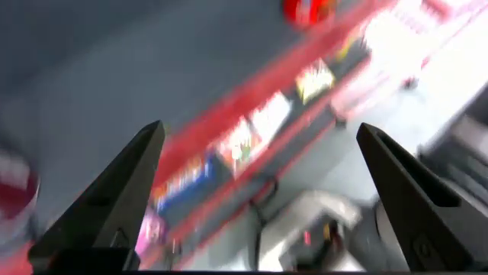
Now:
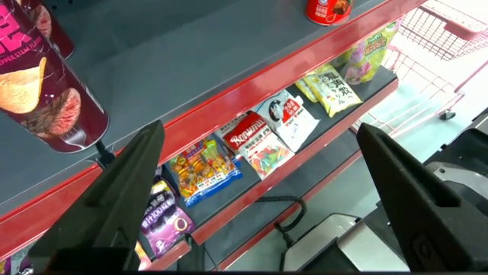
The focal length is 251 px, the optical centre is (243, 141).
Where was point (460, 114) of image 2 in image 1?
[424, 84]
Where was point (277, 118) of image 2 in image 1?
hidden
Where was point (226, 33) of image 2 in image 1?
[188, 39]
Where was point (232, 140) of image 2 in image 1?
hidden
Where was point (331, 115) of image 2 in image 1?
[305, 99]
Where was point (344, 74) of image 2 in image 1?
hidden
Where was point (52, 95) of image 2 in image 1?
out of view
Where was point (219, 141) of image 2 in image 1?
hidden
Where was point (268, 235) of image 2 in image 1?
[243, 214]
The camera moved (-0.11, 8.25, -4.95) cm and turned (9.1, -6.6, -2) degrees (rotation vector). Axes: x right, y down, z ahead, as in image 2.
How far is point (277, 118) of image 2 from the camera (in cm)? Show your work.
Same point in image 1: hidden, so can't triangulate
Estimated depth: about 74.4 cm
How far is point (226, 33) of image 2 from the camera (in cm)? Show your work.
Same point in image 1: (188, 39)
Lens distortion: small
Corrected for the turn = (188, 39) rotated by (-9.1, 6.6, 2) degrees = (222, 83)
Parallax in y = 83 - 33 = 50 px
Pixels from centre = 83 - 141 = -58 px
Depth = (focal length * move down - pixels from centre * move ahead) / parallax = (251 * 8.25 - (-58) * (-4.95)) / 50 = (2070.75 - 287.1) / 50 = 1783.65 / 50 = 35.7 cm
